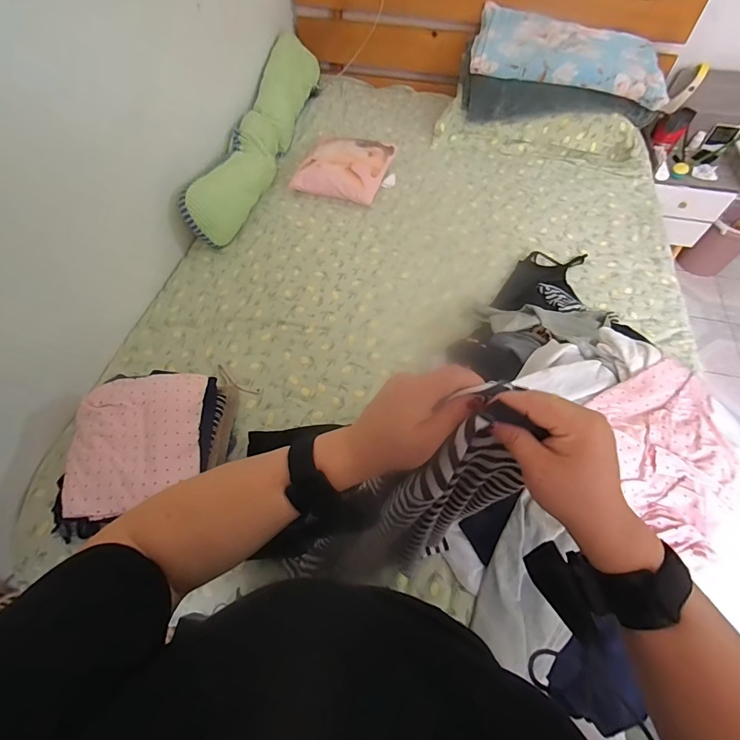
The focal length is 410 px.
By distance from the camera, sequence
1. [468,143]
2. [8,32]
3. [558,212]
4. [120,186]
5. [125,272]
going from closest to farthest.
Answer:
[8,32] → [120,186] → [125,272] → [558,212] → [468,143]

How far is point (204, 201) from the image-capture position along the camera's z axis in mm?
1194

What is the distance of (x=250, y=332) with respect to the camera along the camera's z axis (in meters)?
1.089

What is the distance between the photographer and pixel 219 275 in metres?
1.220

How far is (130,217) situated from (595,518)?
52.23 inches

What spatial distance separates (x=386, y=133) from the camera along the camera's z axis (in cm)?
158.5

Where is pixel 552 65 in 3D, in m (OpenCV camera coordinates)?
(0.584, -0.977, 1.301)

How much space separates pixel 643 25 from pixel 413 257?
1180mm

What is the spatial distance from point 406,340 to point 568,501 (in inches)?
31.76

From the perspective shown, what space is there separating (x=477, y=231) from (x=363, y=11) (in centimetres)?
102.4

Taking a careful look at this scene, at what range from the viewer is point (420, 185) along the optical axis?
1.436 metres

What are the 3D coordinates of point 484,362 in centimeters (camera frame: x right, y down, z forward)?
(25.7, -1.8, 91.6)

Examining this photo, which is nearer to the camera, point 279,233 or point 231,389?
point 231,389

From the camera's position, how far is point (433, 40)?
1588mm

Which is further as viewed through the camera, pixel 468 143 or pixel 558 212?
pixel 468 143

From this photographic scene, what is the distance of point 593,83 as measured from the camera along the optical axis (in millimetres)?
1296

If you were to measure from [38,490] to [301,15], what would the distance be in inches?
75.35

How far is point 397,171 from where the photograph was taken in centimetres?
146.1

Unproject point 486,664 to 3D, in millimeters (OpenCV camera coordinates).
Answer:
(131, 329, 453)

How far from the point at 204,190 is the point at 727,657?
1.371 m

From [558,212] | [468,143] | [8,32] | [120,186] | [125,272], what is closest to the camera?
[8,32]

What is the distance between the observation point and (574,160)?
4.883 feet
